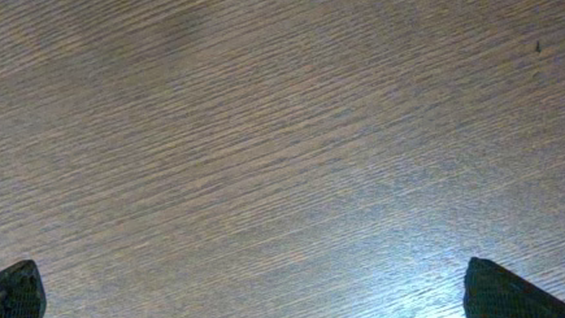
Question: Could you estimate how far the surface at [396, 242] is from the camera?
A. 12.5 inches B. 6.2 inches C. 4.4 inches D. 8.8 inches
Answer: D.

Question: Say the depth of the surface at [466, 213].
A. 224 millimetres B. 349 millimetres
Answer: A.

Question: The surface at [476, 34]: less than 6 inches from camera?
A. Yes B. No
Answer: B.

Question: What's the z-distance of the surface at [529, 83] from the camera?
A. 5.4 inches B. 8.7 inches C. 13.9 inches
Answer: B.

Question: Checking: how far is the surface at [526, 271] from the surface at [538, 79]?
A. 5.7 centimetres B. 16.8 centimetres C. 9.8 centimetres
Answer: C.

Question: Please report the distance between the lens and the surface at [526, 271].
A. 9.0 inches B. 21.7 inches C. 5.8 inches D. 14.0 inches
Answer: A.

